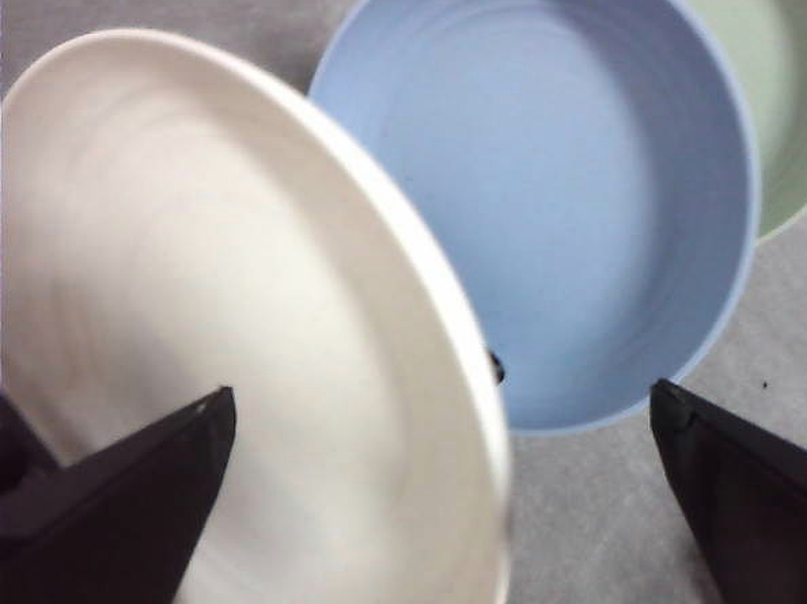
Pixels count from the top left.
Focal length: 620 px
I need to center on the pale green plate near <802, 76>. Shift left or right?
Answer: right
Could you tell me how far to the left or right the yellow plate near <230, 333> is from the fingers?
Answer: left: 6.5 centimeters
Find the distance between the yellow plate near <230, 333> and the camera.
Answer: ~18.8 centimeters
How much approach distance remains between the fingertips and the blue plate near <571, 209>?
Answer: ~13.9 centimeters
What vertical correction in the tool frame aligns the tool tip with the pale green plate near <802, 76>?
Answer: up: 5.8 centimeters
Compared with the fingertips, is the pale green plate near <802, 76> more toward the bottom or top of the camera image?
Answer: top
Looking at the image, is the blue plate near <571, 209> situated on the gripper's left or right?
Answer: right
